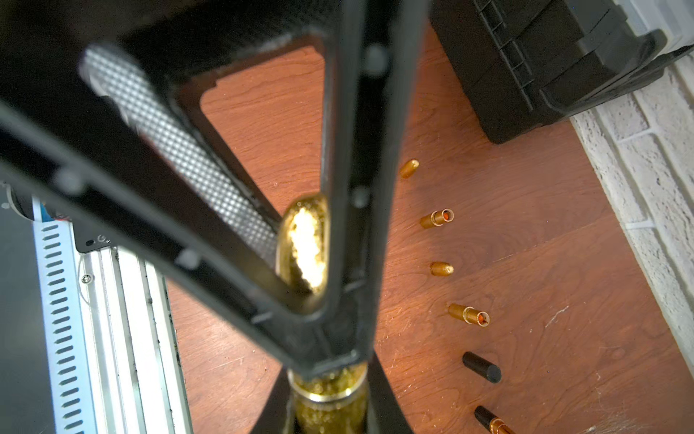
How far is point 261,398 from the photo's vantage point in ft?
0.997

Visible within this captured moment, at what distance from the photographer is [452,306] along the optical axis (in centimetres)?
34.6

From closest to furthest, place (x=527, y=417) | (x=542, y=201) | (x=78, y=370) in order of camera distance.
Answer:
1. (x=78, y=370)
2. (x=527, y=417)
3. (x=542, y=201)

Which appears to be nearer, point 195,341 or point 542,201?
point 195,341

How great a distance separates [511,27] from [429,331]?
39.0 centimetres

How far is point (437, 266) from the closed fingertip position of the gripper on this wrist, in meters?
0.287

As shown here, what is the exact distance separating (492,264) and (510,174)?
146 mm

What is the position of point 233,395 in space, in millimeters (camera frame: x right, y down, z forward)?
(-126, 209, 301)

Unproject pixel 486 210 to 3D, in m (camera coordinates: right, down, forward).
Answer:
(0.241, -0.005, 0.388)

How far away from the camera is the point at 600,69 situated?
257mm

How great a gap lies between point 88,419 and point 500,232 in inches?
23.01

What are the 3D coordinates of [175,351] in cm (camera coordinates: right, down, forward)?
(-20.1, 16.1, 30.5)

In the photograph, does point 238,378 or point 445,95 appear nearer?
point 238,378

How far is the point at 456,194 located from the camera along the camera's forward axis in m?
0.387

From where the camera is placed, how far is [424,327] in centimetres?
34.3

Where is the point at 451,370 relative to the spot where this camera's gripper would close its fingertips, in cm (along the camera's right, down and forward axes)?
(16.0, 15.2, 24.2)

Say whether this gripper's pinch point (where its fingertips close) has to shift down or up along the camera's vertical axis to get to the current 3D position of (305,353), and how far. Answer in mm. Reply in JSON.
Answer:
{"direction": "up", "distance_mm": 21}

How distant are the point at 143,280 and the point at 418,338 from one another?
1.221ft

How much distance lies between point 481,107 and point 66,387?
0.662m

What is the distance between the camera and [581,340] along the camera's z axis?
36.7cm

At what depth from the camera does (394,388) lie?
1.063 feet

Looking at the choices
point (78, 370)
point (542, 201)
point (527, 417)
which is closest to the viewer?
point (78, 370)

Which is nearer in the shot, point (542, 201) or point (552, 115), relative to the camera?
point (552, 115)

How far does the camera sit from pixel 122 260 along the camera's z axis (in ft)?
1.030

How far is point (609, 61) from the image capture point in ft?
0.824

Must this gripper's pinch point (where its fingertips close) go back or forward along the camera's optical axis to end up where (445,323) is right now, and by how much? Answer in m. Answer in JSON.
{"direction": "forward", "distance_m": 0.252}

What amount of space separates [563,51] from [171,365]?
573 millimetres
